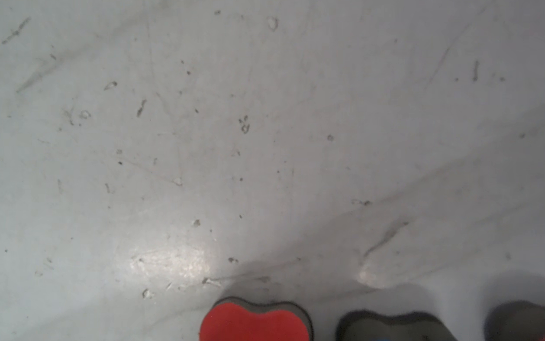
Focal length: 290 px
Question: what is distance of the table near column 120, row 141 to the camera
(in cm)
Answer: Close to 9.9 cm.

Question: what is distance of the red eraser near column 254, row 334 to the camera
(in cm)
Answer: Close to 8.3 cm.

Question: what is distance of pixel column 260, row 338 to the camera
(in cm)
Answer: Close to 8.2 cm.

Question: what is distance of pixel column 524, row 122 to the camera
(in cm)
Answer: Close to 9.4 cm.

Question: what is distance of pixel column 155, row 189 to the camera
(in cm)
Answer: Close to 10.0 cm.

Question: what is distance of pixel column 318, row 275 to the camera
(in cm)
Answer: Close to 10.0 cm.

